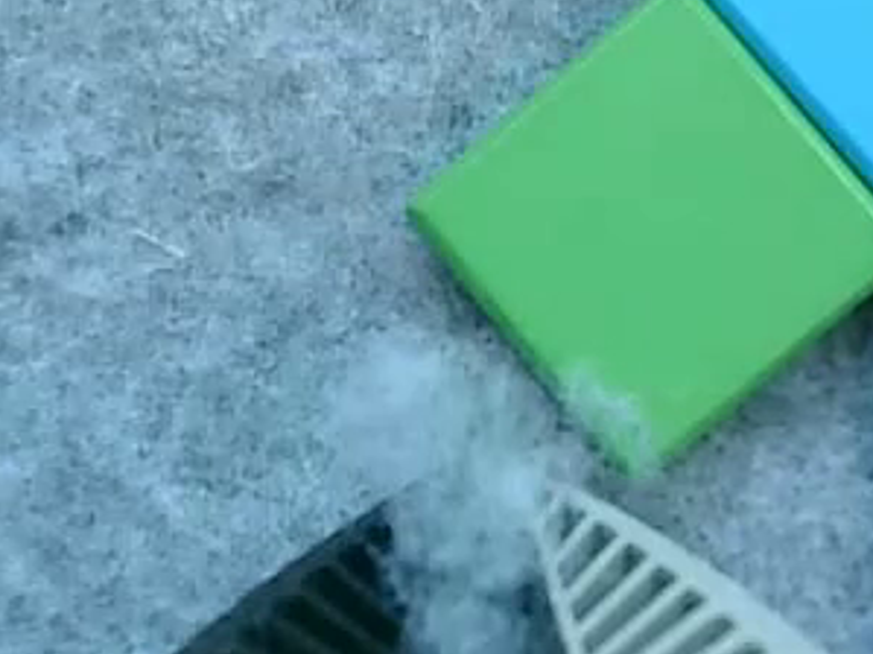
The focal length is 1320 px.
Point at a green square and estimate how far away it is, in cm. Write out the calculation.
Pixel: (652, 226)
Edge pixels: (521, 349), (798, 111)
Apparent size = √((798 − 521)² + (349 − 111)²) = 365 px
Actual size ≈ 3.4 cm
Distance from the camera = focal length × actual size / apparent size = 1320 × 3.4 / 365 = 12.3 cm
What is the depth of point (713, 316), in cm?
12.0
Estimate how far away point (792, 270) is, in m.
0.119
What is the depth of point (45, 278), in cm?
13.5
